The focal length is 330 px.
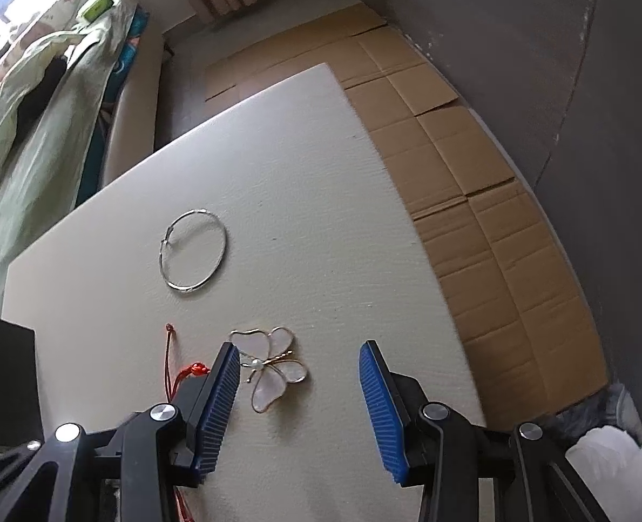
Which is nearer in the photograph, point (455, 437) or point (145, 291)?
point (455, 437)

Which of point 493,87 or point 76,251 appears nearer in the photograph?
point 76,251

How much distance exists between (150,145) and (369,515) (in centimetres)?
96.8

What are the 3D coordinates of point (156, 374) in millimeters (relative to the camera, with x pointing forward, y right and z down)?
(170, -96, 67)

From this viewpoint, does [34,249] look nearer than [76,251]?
No

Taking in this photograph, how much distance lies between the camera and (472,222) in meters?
0.59

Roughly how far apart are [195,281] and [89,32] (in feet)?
3.52

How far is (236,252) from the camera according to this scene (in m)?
0.18

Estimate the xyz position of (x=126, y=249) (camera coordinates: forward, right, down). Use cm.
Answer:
(21.4, -14.2, -0.9)

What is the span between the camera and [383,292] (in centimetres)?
14.7

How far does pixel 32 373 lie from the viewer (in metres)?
0.20

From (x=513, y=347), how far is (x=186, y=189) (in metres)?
0.55

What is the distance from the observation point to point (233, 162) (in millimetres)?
208

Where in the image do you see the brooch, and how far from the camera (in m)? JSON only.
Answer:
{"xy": [271, 369], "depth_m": 0.150}

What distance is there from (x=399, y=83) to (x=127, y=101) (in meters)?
0.74

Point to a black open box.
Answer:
(0, 385)

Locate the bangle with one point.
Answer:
(193,256)

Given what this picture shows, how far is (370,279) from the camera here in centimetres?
15.1

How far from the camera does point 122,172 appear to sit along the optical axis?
638mm

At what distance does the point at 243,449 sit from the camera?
0.455 feet
